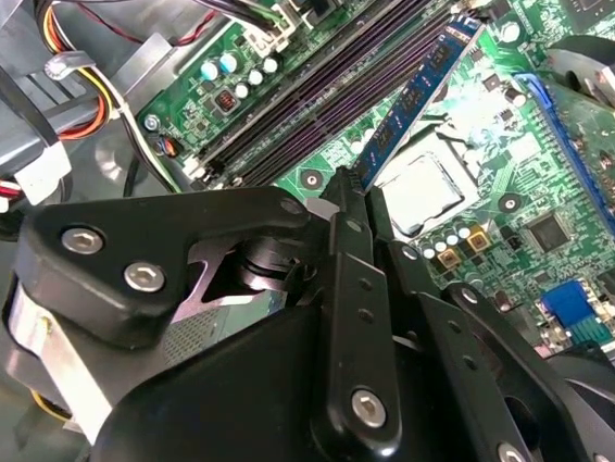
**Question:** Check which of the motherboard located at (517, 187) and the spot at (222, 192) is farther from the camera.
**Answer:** The motherboard located at (517, 187)

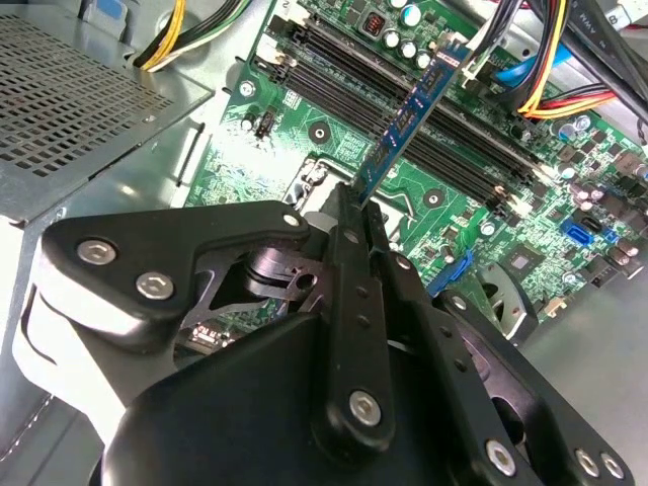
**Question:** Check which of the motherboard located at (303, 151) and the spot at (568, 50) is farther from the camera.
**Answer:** The motherboard located at (303, 151)

